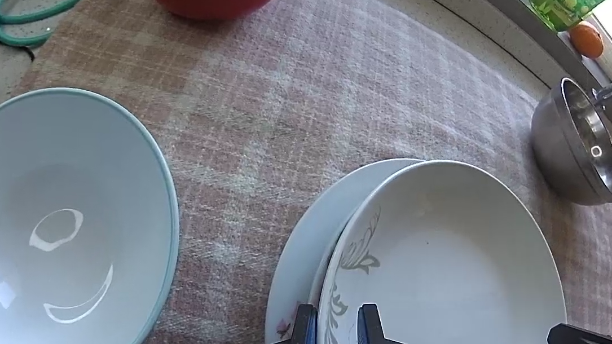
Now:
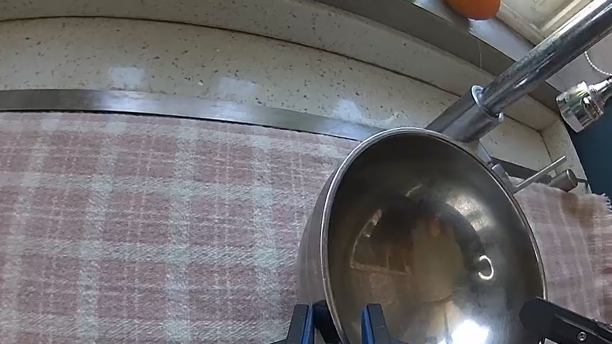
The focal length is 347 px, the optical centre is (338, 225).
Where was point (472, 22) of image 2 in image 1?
[583, 58]
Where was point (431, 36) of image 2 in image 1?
[561, 60]
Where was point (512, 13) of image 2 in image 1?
[604, 59]
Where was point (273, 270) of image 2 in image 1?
[516, 134]
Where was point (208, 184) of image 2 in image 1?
[486, 85]
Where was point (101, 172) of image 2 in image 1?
[441, 54]
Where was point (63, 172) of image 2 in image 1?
[422, 43]
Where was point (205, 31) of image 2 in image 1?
[445, 10]
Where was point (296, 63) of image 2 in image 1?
[492, 50]
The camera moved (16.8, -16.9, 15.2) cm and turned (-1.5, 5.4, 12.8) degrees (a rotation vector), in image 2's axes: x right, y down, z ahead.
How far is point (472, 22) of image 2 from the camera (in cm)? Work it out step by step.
Match in image 1: (583, 58)
Lens distortion: too large to triangulate
Depth by eye ≈ 36.1 cm
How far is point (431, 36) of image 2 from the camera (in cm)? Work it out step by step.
Match in image 1: (561, 60)
Lens distortion: too large to triangulate
Depth by eye ≈ 34.1 cm
